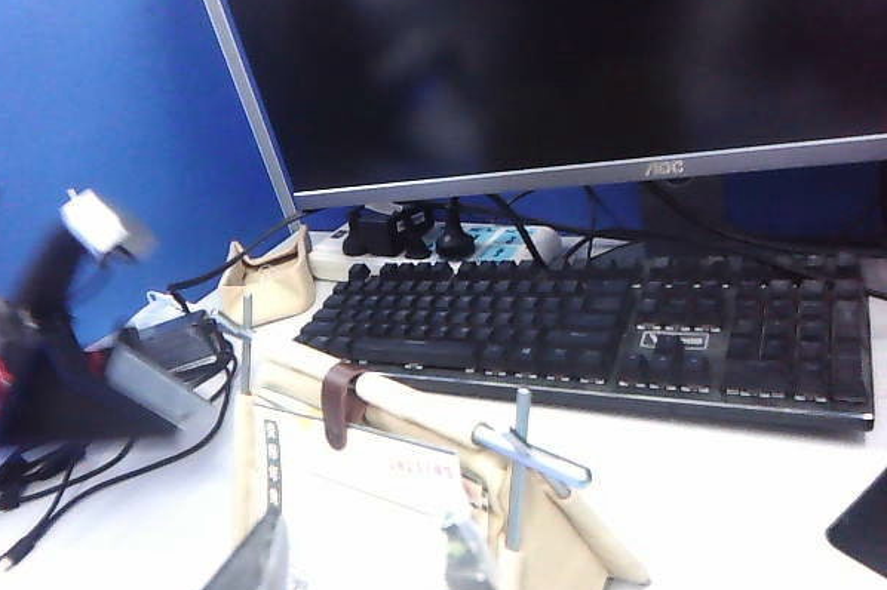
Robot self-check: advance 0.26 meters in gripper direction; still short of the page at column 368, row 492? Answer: Nope.
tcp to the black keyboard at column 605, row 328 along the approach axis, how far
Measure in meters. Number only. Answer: 0.321
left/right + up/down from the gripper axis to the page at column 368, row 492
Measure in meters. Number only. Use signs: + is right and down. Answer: [-0.018, 0.173]
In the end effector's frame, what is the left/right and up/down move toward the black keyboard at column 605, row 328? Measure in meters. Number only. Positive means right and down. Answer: [0.134, 0.215]
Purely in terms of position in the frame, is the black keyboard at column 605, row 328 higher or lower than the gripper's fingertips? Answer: Higher.
